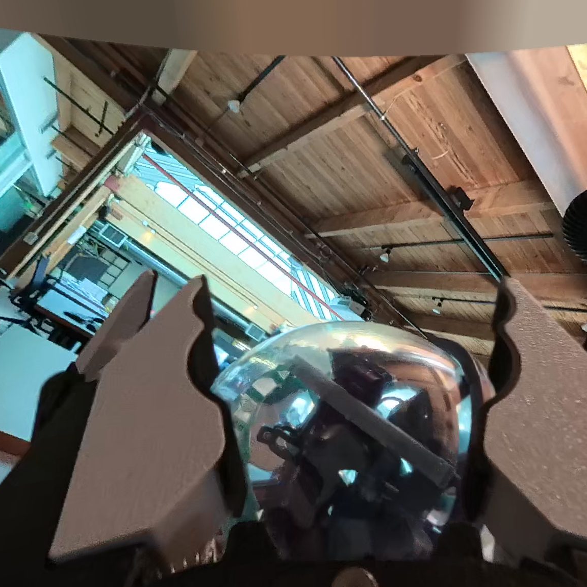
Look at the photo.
distance camera the ball at (357, 428)
0.145 m.
Find the real distance, not the image one, between the ball at (357, 428) and the spot at pixel (467, 117).
3.374 m.
what depth is the spot at pixel (493, 546) at
0.072 m.
How far is the spot at pixel (159, 462) from the spot at pixel (16, 95)?
6.777 m.
Between the spot at pixel (135, 413) and the spot at pixel (16, 95), what's closest to the camera?
The spot at pixel (135, 413).
The spot at pixel (493, 546) from the spot at pixel (235, 418), distance?
0.110 m.
